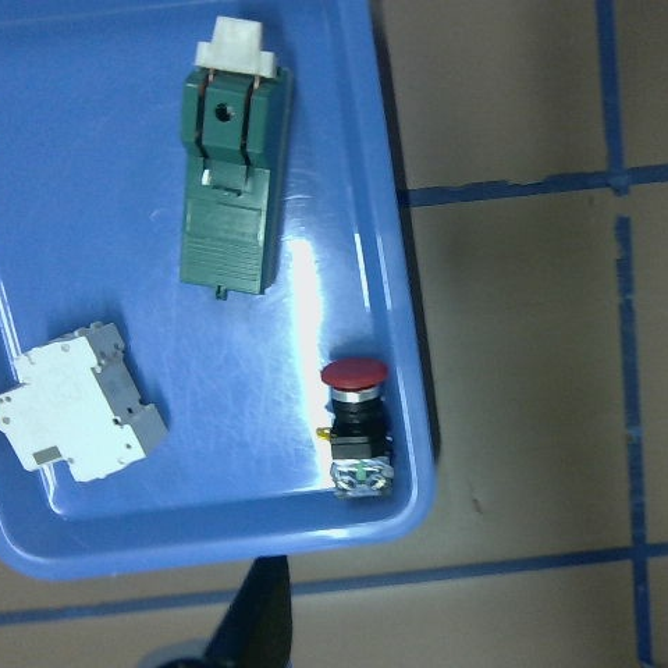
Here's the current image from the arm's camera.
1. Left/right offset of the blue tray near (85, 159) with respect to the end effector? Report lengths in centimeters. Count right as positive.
-20.3
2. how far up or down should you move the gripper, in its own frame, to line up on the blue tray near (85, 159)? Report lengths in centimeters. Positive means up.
13.2
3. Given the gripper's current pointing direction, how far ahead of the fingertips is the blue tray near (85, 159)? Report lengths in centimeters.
20.7
